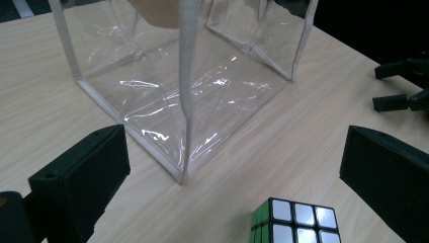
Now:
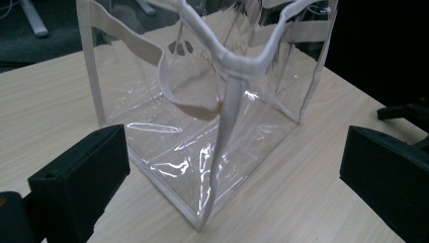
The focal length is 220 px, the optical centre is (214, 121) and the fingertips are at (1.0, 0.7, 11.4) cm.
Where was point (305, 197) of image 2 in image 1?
[297, 151]
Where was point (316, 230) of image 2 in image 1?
[309, 182]
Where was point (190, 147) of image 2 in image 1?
[173, 102]
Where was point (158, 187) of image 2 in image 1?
[137, 140]
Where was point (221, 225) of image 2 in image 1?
[205, 177]
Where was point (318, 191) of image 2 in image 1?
[311, 146]
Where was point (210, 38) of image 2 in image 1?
out of view
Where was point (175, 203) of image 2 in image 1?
[155, 155]
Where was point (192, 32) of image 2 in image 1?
out of view
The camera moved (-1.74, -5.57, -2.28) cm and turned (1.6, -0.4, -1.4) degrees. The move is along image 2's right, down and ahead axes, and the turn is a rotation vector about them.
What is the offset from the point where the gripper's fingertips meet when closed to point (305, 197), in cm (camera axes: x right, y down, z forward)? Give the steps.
Same point in image 1: (297, 151)
Lens distortion: small
Corrected for the turn = (297, 151) rotated by (-1.6, 0.4, 1.4) degrees = (298, 159)
Disparity in y = 159 − 197 = -38 px
Pixels from centre = 159 − 121 = 38 px
Depth = (focal length × move down − pixels from centre × move ahead) / disparity = (220 × (-5.57) − 38 × (-2.28)) / (-38) = (-1225.4 − (-86.64)) / (-38) = -1138.76 / (-38) = 30.0 cm
Right of the camera = (x − centre x) × depth / focal length = (305 − 214) × 30.0 / 220 = 12.4 cm
Down from the camera = (y − centre y) × depth / focal length = (197 − 121) × 30.0 / 220 = 10.4 cm
Offset = (right, down, depth) − fingertips = (12.4, 10.4, 30.0) − (1.0, 0.7, 11.4) = (11.4, 9.7, 18.6) cm
Would closing now pinch that exact spot? no
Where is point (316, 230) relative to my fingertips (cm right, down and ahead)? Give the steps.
Same point in image 1: (309, 182)
Lens distortion: small
Corrected for the turn = (309, 182) rotated by (-1.6, 0.4, 1.4) degrees = (310, 191)
Disparity in y = 191 − 230 = -39 px
Pixels from centre = 191 − 121 = 70 px
Depth = (focal length × move down − pixels from centre × move ahead) / disparity = (220 × (-5.57) − 70 × (-2.28)) / (-39) = (-1225.4 − (-159.6)) / (-39) = -1065.8 / (-39) = 27.3 cm
Right of the camera = (x − centre x) × depth / focal length = (316 − 214) × 27.3 / 220 = 12.7 cm
Down from the camera = (y − centre y) × depth / focal length = (230 − 121) × 27.3 / 220 = 13.5 cm
Offset = (right, down, depth) − fingertips = (12.7, 13.5, 27.3) − (1.0, 0.7, 11.4) = (11.7, 12.8, 15.9) cm
Would closing now pinch that exact spot? no
